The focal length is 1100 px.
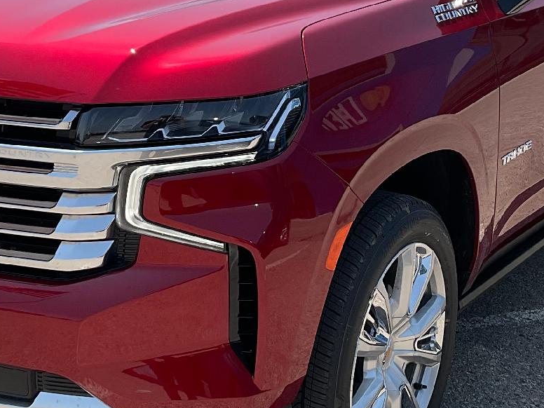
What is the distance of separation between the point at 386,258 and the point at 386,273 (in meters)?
0.17

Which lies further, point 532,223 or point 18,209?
point 532,223

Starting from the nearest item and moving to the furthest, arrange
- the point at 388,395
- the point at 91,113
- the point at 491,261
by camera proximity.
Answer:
1. the point at 91,113
2. the point at 388,395
3. the point at 491,261

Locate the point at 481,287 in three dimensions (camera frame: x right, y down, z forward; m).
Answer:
(0.71, 0.28, 3.80)

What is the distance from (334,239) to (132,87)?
643 mm

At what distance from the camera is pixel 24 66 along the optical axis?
2.43m

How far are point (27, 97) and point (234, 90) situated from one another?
1.50 ft

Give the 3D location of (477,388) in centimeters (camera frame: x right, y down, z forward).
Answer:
(74, 66, 402)

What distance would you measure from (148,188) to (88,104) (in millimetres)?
225

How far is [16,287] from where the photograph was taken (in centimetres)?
249

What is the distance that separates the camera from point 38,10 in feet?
8.87

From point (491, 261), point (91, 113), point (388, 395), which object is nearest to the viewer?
point (91, 113)

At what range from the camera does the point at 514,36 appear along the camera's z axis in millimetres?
3584

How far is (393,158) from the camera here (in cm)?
289

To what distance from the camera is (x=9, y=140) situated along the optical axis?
7.98 feet

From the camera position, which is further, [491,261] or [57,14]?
[491,261]

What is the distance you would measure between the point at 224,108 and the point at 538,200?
1.95 metres

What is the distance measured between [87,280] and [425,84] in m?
1.13

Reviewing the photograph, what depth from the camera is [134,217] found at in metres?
2.41

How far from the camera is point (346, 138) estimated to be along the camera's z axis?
8.87ft

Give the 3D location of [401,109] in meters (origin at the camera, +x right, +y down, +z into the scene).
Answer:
(0.34, -0.25, 2.91)

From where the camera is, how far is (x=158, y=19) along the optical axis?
2651 millimetres

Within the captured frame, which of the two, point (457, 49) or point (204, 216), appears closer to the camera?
point (204, 216)
